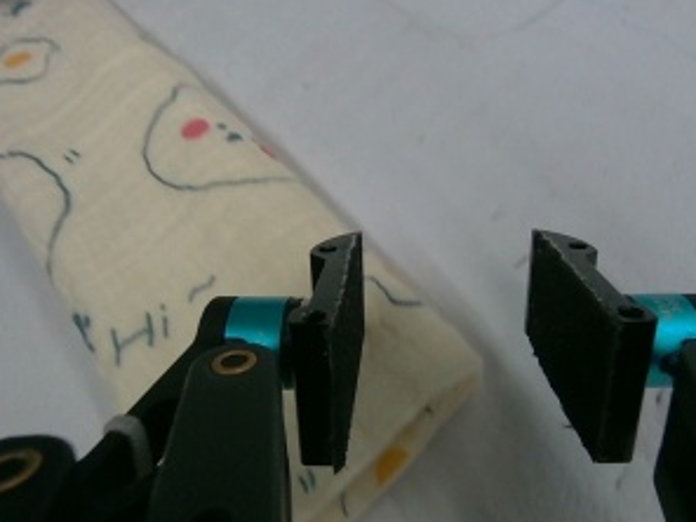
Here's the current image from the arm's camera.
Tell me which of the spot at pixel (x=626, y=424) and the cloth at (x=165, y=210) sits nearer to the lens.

The spot at pixel (x=626, y=424) is closest.

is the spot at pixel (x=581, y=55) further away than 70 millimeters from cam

yes

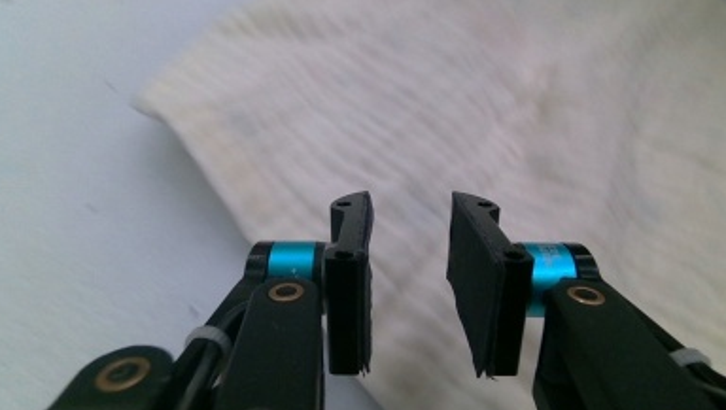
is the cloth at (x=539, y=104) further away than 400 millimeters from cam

no

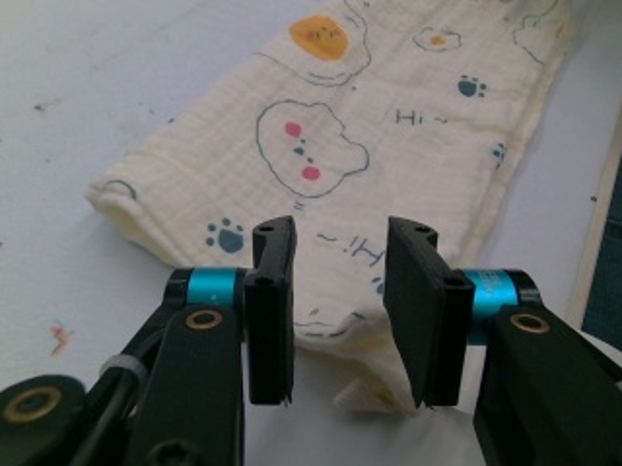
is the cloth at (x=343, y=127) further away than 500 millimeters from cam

no

